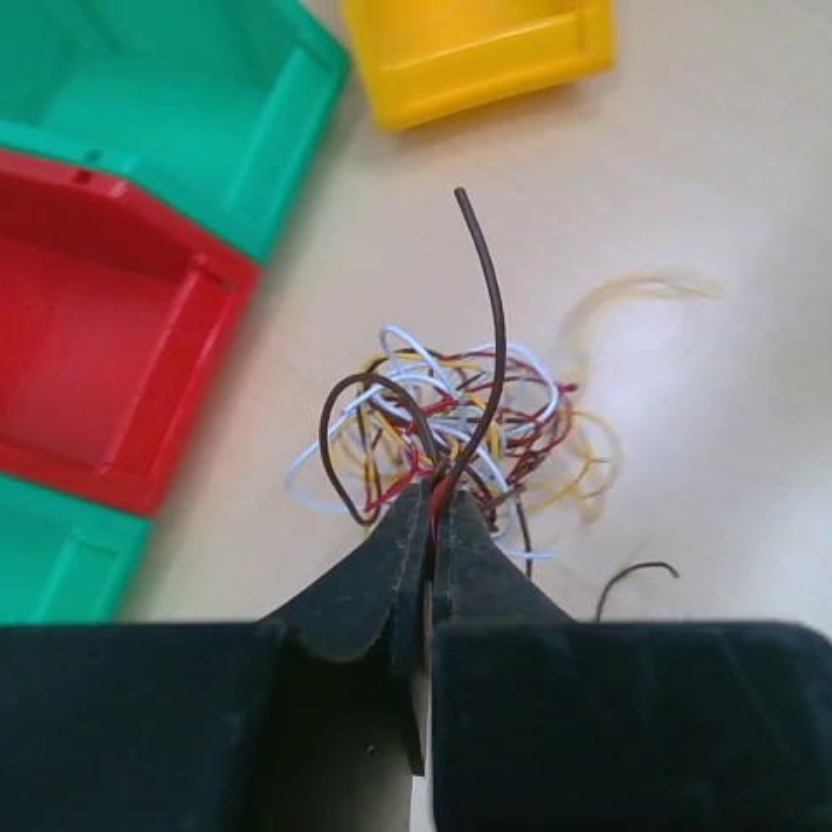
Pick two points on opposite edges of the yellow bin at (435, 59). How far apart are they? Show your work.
Physical size ≈ 12.0 cm
Opposite edges: (357, 65), (611, 65)
Apparent size = 611 - 357 = 254 px
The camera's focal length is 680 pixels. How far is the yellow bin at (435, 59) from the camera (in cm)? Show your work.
Depth = focal length · physical size / apparent size = 680 · 12.0 / 254 = 32.1 cm
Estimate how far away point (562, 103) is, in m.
0.352
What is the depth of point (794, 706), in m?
0.031
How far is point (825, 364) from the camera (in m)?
0.303
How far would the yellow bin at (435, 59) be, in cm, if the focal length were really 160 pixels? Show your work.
Depth = focal length · physical size / apparent size = 160 · 12.0 / 254 = 7.6 cm
